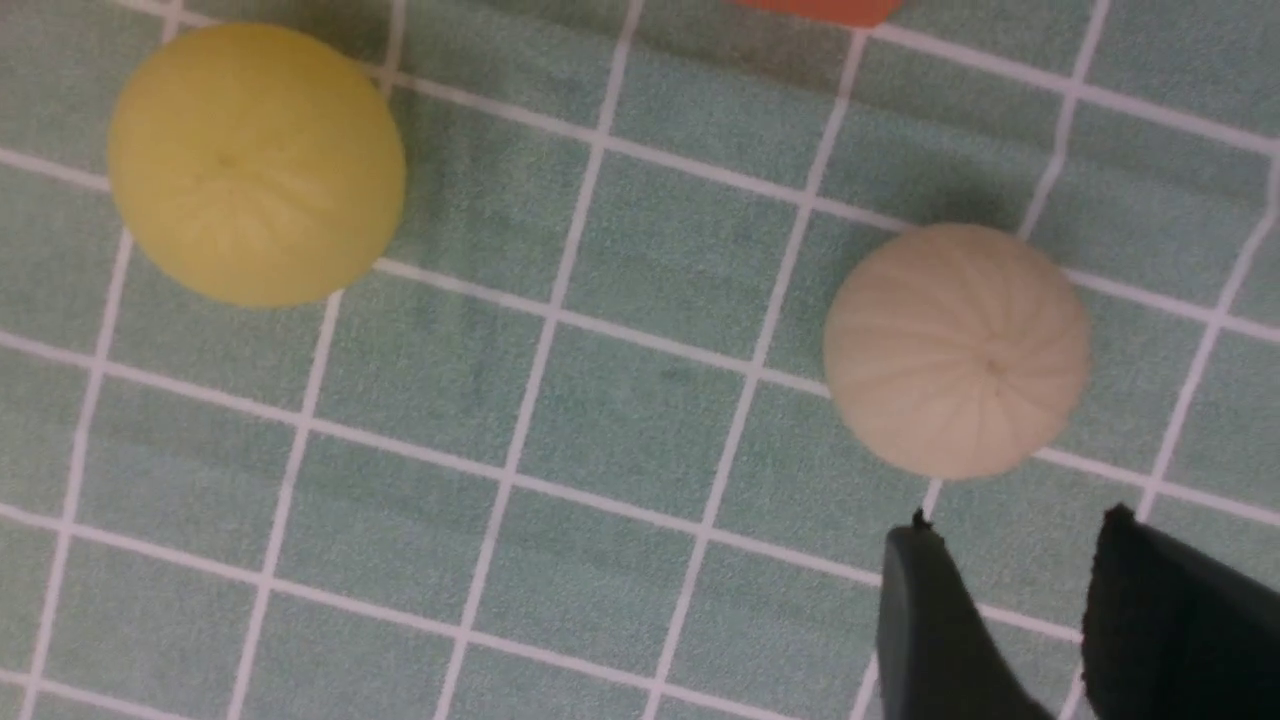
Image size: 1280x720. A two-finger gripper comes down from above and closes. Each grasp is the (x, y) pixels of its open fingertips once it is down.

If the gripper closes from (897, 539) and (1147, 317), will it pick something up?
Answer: No

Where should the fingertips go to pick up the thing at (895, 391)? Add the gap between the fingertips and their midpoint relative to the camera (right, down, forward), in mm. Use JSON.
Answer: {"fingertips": [[870, 503], [995, 181]], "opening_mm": 73, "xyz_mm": [58, -6, 195]}

